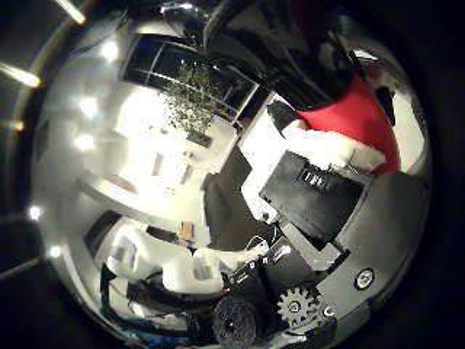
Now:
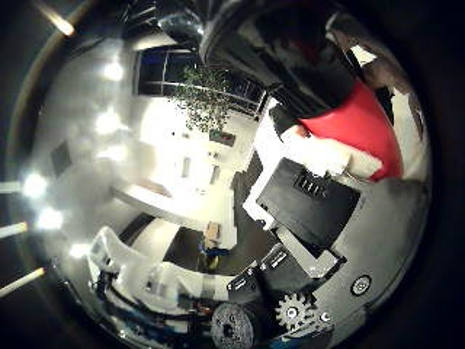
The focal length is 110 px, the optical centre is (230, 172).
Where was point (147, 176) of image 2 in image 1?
[116, 171]
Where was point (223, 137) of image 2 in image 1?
[200, 138]
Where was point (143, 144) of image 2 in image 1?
[117, 135]
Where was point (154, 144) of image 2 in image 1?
[130, 137]
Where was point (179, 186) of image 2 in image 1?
[148, 184]
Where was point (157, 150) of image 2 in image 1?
[131, 143]
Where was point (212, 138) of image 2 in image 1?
[190, 138]
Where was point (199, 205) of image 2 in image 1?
[170, 205]
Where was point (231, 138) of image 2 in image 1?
[208, 140]
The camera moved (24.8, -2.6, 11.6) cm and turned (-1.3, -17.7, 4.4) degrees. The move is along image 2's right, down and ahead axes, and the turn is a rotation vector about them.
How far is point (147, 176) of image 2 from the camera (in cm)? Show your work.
Match in image 1: (116, 171)
Lens distortion: too large to triangulate
Depth by eye ≈ 383.8 cm
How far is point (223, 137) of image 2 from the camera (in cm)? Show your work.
Match in image 1: (200, 138)
Lens distortion: small
Without the rotation = (200, 138) rotated by (1.3, 17.7, -4.4) degrees = (232, 138)
Disparity in x = 232 - 223 = 9 px, too small to triangulate
Depth by eye ≈ 303.2 cm
